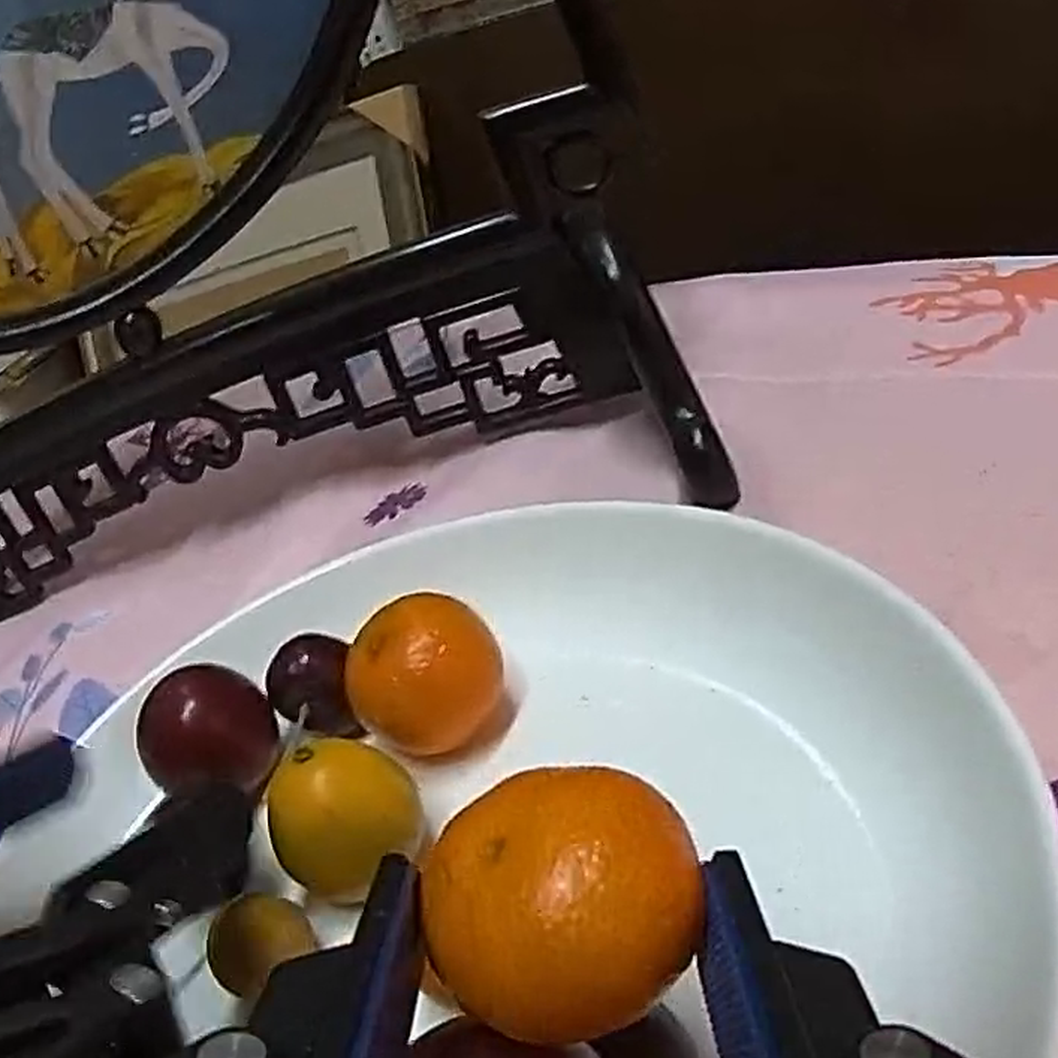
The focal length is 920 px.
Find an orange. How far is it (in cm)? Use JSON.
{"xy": [566, 883], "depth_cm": 10.7}
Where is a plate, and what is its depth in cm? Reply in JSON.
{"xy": [823, 734], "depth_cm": 20.0}
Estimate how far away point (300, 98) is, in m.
0.27
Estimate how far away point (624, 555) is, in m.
0.25
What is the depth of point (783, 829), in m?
0.19
